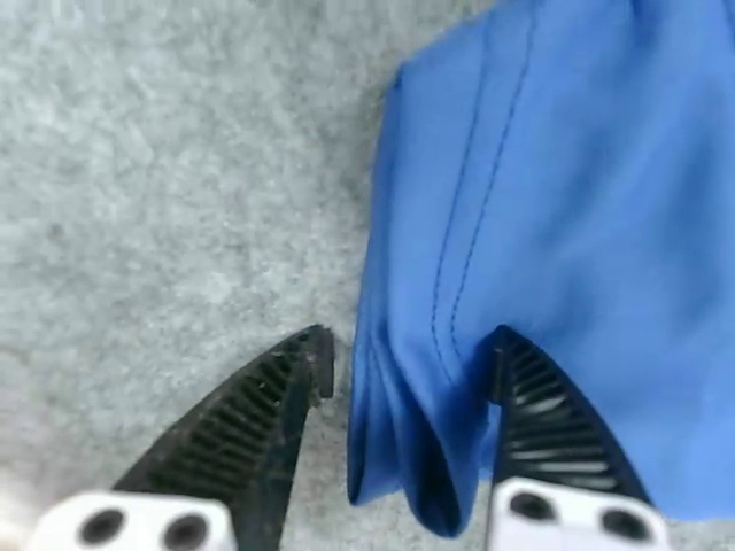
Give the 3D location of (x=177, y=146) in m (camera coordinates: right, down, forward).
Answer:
(-0.042, -0.028, 0.119)

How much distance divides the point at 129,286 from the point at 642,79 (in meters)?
0.130

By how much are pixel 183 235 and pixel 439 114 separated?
6.7cm

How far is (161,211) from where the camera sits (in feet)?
0.410

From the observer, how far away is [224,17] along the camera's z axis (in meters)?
0.108

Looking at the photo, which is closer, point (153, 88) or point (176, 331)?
point (153, 88)

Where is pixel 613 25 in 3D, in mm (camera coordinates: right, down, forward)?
(53, -52, 111)

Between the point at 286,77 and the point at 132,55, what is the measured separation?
3.2cm

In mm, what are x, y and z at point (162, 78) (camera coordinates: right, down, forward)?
(-43, -41, 112)

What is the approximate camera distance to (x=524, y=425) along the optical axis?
0.307 feet

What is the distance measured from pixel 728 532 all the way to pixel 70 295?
228 mm

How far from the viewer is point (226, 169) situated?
122 mm

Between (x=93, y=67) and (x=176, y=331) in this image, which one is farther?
(x=176, y=331)

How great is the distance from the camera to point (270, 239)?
13.0 centimetres

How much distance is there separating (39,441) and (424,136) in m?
0.137

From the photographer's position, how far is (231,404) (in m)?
0.101

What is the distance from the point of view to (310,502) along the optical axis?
176mm

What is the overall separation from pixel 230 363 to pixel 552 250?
0.295ft

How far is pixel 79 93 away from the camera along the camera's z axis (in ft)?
0.369

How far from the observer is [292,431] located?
10.9 cm

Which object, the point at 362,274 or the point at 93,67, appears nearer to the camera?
the point at 93,67
